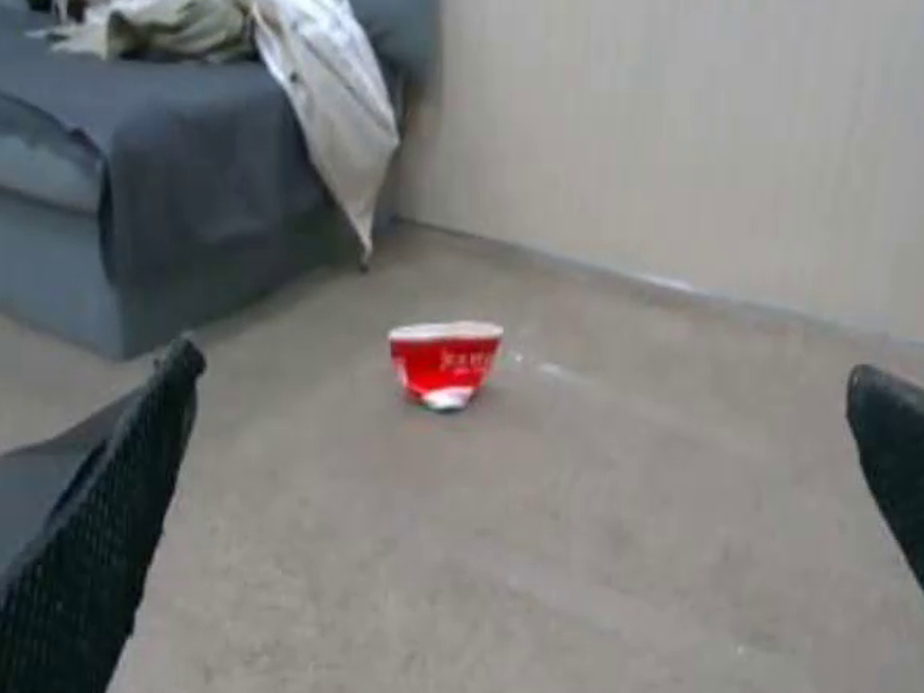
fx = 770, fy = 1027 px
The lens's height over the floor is 0.437 m.
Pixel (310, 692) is 0.000 m above the floor.
